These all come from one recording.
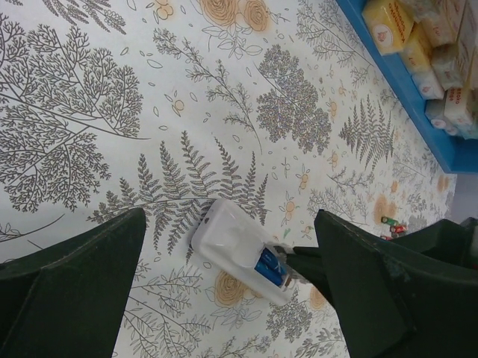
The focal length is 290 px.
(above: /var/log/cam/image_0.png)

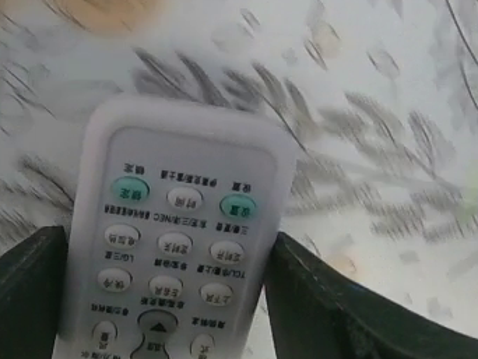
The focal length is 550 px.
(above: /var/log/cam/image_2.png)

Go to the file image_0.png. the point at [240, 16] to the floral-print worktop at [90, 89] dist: 6 inches
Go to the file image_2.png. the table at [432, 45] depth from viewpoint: 6 inches
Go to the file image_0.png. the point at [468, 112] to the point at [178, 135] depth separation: 10 inches
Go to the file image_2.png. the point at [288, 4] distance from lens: 5 inches
